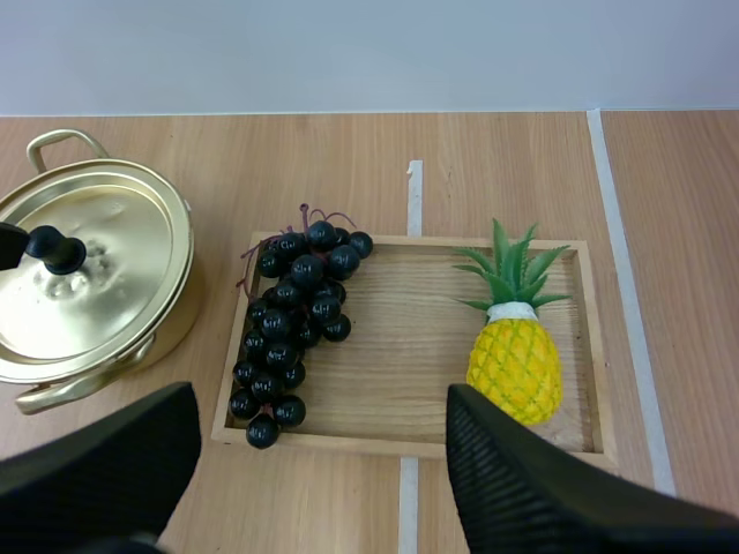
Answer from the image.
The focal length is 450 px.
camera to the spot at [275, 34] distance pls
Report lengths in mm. 359 mm.
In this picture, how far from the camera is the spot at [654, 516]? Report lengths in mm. 55 mm.
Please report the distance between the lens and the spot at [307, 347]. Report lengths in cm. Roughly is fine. 31 cm.
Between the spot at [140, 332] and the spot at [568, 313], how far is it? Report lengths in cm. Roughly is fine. 29 cm.
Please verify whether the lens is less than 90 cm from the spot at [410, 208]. Yes.
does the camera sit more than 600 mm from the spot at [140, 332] No.
